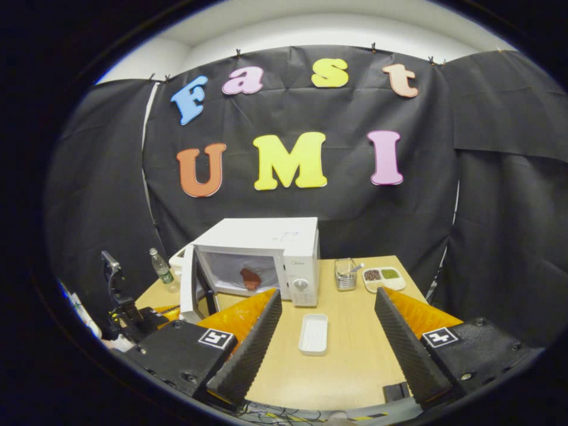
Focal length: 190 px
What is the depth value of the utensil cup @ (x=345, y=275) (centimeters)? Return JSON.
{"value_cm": 63.5}
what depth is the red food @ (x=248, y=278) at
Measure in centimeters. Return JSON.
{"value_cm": 68.7}
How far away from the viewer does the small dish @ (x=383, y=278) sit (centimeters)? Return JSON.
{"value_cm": 65.4}
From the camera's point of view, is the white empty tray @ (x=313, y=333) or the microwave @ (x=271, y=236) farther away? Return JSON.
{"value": "microwave"}
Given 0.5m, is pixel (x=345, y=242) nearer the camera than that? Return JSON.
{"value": false}
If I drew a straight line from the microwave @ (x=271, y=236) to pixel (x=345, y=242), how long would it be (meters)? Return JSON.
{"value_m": 0.499}
